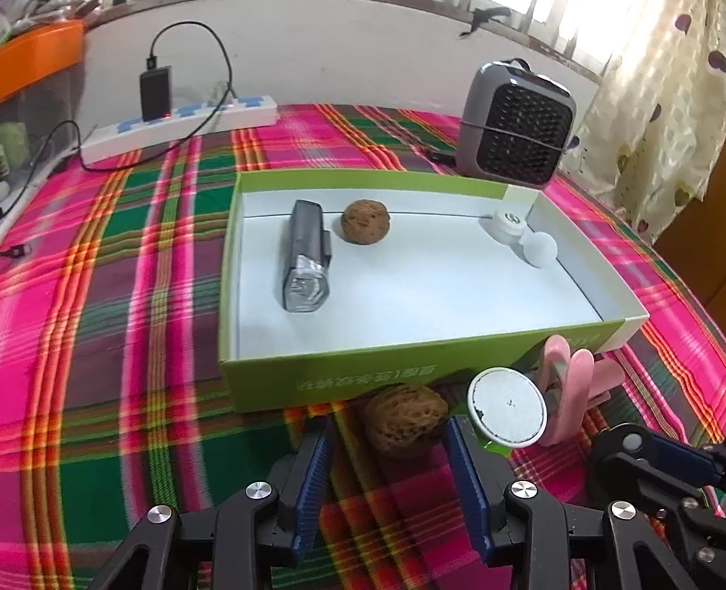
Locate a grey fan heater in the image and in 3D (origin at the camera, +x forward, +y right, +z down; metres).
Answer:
[518, 123], at (0.278, 0.144, -0.171)

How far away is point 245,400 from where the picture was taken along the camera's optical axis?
0.120 metres

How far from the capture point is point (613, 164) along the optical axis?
24.20 inches

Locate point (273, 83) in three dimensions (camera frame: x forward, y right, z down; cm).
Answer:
(47.3, -15.1, -35.1)

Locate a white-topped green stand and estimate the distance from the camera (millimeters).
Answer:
(508,408), 111 millimeters

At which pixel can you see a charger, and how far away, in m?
(156, 94), 0.301 m

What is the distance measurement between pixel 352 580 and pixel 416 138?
45.3 centimetres

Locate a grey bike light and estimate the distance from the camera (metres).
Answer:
[305, 257], 0.156 metres

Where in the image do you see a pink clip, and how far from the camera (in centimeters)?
(573, 382), 11.9 centimeters

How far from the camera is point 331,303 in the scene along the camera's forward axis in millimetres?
176

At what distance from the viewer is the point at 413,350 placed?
0.120 meters

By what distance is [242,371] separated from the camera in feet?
0.353

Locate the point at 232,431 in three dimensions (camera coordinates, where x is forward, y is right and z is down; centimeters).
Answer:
(12.2, -5.3, 5.3)

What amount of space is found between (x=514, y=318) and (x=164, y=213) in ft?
0.822

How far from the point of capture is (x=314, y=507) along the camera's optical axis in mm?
78

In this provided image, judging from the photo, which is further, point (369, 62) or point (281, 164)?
point (369, 62)

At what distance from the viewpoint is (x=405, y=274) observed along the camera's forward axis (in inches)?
7.90

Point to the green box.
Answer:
(368,382)

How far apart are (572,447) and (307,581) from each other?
0.442 ft

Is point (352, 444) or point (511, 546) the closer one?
point (511, 546)

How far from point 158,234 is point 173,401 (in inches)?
5.08

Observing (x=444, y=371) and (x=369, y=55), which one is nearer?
(x=444, y=371)

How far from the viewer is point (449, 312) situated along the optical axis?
0.602 feet
